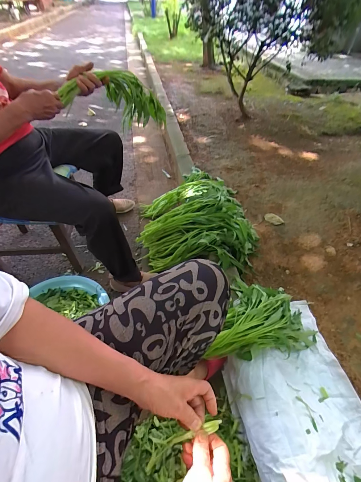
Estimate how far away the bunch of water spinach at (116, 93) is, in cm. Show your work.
Edges: (60, 87), (166, 124)
Physical size: about 36.3 cm
Size in the image = sqrt((166 - 60)^2 + (124 - 87)^2) = 112 px
Focal length: about 250 px
Distance from the camera = focal length * physical size / size in the image = 250 * 36.3 / 112 = 81.0 cm
